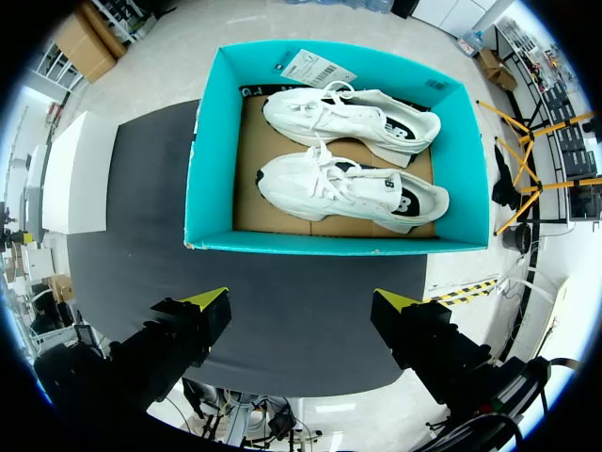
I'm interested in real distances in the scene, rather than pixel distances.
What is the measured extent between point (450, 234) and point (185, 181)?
1.692ft

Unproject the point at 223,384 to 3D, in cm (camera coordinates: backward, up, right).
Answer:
(-35.0, -41.3, -20.2)

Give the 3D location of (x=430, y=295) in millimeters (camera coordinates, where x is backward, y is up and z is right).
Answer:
(-1136, -519, 907)

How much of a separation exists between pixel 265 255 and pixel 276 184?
0.135m

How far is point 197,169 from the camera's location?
20.1 cm

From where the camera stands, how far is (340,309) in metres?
0.351

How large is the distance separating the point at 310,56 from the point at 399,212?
0.283 m

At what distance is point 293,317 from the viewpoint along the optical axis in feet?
1.146

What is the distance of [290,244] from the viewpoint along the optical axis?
22.4 cm

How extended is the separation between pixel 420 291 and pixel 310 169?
339 mm

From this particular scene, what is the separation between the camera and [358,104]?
0.278 meters

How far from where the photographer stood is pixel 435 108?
293mm

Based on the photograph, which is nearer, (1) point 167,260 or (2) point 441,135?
(2) point 441,135

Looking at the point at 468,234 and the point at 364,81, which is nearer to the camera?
the point at 468,234

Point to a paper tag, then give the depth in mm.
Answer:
(315,66), 244 mm

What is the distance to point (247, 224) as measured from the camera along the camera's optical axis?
0.340 meters

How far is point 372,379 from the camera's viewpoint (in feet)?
1.167

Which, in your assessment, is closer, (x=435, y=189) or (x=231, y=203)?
(x=435, y=189)
